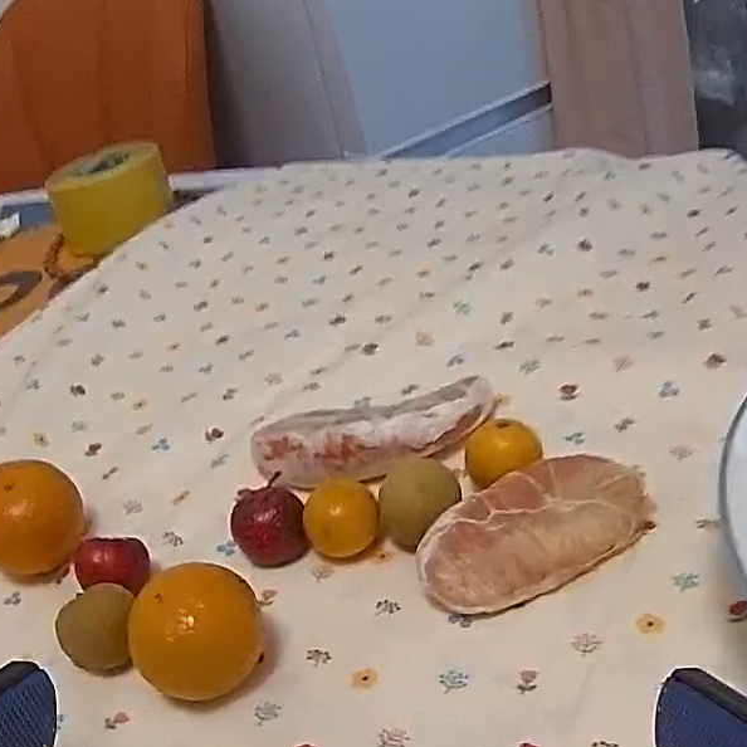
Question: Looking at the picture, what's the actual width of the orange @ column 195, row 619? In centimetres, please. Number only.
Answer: 3.8

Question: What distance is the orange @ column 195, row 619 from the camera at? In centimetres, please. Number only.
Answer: 24.5

